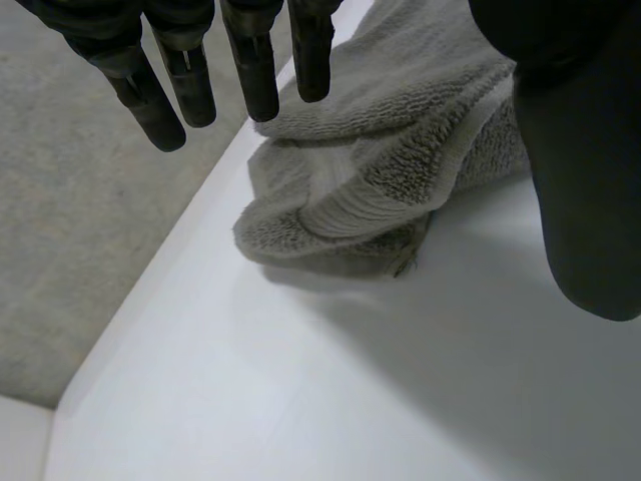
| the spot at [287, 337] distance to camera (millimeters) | 243 |
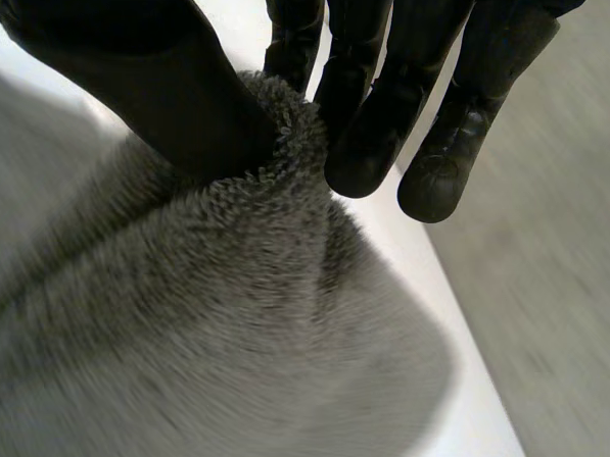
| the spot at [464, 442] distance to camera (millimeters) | 429 |
